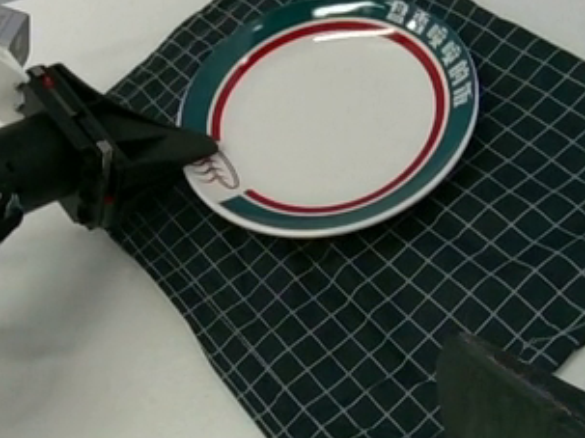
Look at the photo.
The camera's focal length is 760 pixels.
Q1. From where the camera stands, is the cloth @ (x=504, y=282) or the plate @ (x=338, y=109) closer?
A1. cloth

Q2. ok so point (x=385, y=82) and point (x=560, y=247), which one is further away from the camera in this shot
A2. point (x=385, y=82)

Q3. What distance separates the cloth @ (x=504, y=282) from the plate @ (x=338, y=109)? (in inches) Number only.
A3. 6.6

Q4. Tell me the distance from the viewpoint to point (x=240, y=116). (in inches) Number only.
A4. 21.4

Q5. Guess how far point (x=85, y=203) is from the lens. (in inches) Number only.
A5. 19.0

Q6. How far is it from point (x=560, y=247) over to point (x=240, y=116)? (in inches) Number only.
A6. 9.1

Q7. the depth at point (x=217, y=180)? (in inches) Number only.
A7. 20.1

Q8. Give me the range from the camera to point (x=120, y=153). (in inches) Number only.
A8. 18.4

